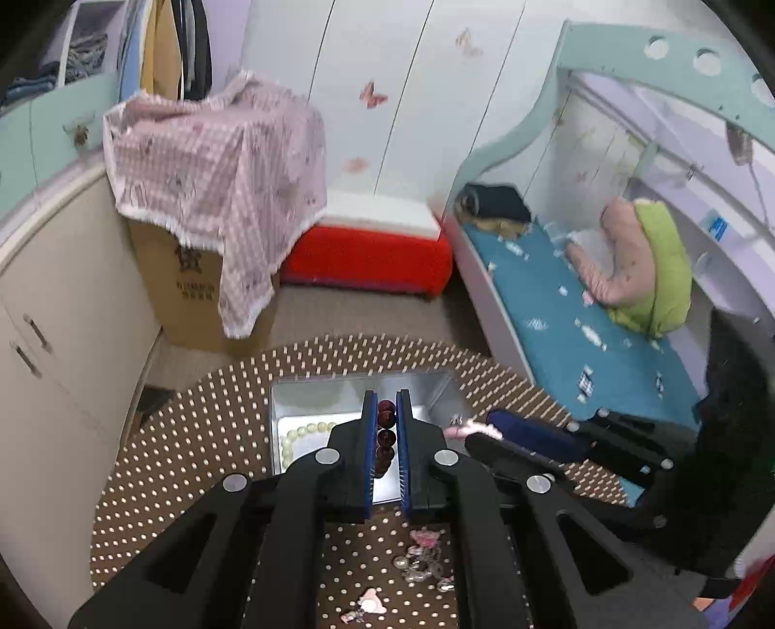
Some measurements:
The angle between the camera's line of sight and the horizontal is 44°.
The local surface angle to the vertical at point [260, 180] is 8°.
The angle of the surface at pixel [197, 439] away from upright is 90°.
